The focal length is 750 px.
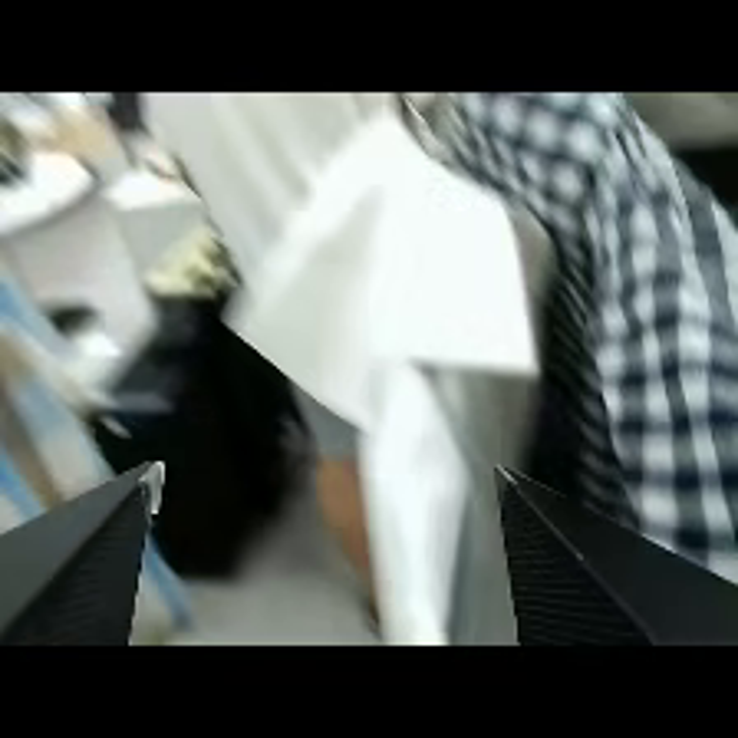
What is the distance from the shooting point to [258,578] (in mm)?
1184

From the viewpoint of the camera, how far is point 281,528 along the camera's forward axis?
1299 mm

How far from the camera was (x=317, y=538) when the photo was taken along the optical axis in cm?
125.4

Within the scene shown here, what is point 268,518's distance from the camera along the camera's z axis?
4.374 ft

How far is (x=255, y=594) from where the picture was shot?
3.757 ft

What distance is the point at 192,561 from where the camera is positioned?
4.086 feet
